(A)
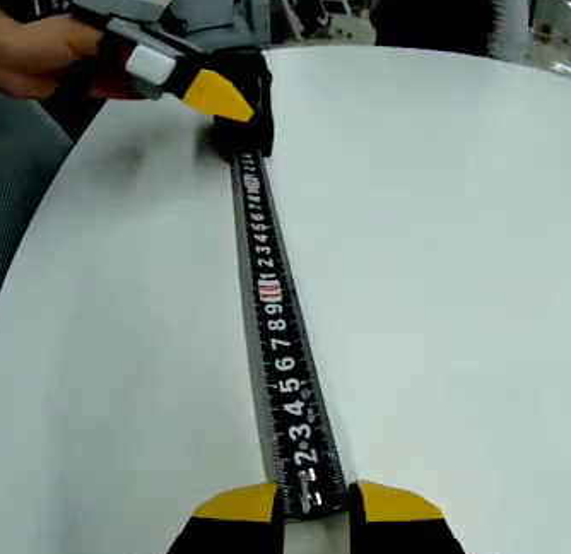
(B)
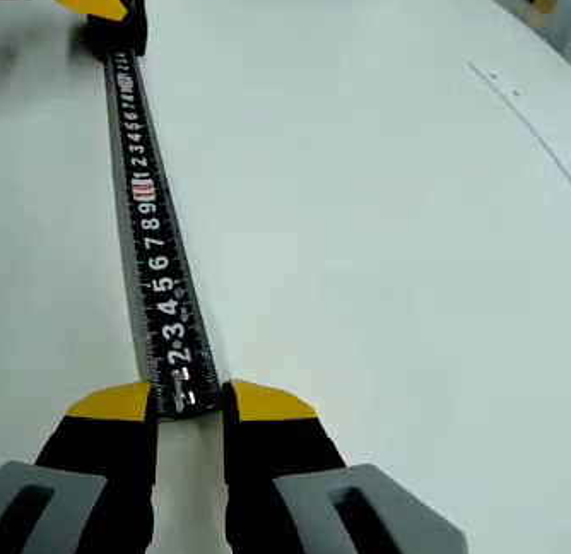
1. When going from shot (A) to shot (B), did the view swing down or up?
down
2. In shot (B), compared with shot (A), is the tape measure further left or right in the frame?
left
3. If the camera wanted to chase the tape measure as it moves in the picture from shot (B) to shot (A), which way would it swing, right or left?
right
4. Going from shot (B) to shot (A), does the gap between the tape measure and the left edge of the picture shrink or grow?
grow
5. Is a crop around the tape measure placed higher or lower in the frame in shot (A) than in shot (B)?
lower
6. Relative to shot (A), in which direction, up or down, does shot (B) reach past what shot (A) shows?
down
